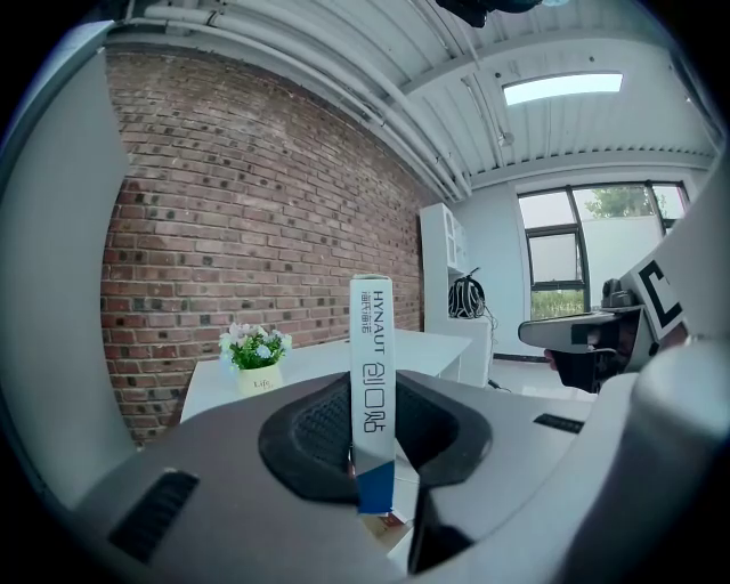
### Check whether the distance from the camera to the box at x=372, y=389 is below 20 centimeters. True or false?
true

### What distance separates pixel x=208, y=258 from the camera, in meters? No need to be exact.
0.53 meters

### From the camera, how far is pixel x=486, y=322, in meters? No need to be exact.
1.25 meters

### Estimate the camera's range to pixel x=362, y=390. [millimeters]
80 millimeters

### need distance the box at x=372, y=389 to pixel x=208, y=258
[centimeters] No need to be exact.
79 centimeters

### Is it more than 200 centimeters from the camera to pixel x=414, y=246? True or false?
false

